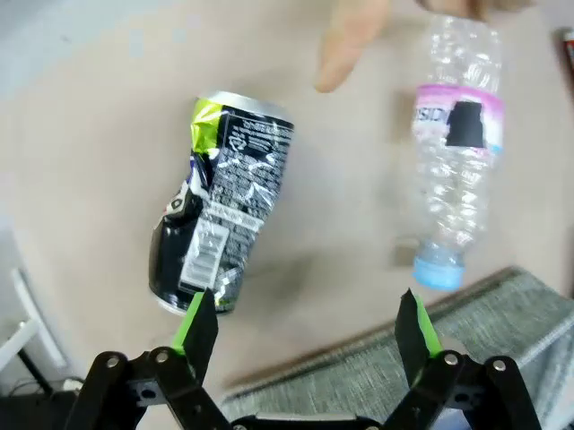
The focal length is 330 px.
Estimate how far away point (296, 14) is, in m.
0.173
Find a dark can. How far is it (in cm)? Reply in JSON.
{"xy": [212, 221], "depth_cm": 15.1}
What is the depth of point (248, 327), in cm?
21.3
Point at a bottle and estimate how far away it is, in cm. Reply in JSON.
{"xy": [459, 111], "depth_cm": 15.0}
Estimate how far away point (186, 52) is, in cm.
17.2
